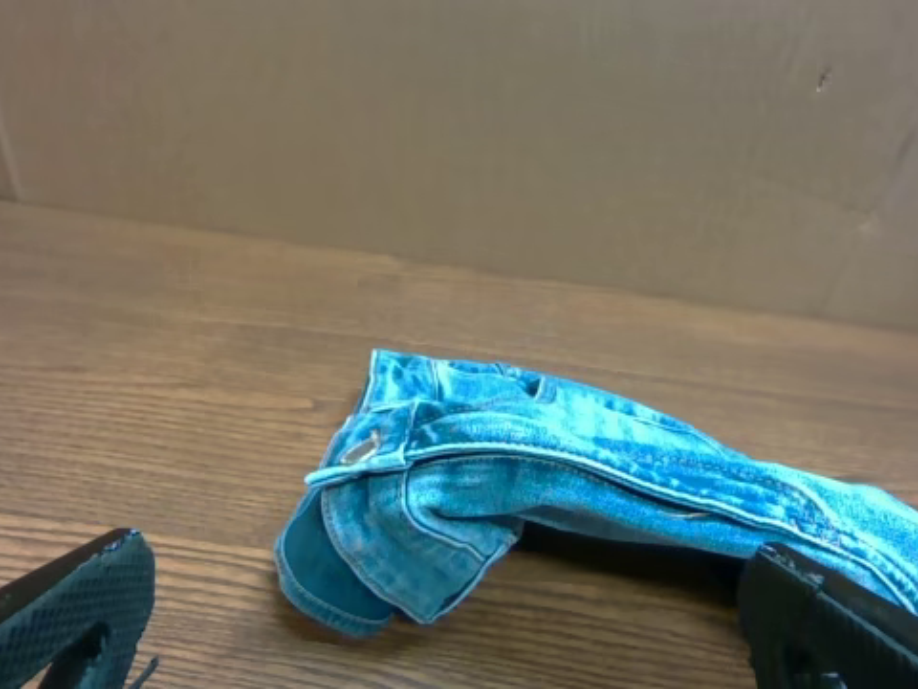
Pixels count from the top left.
Estimate how far the denim sits to the left or right of the gripper tips. A rough figure will do.
Answer: 1 cm to the right
remaining gripper advance to the denim?
a. 12 cm
b. 7 cm
Answer: a
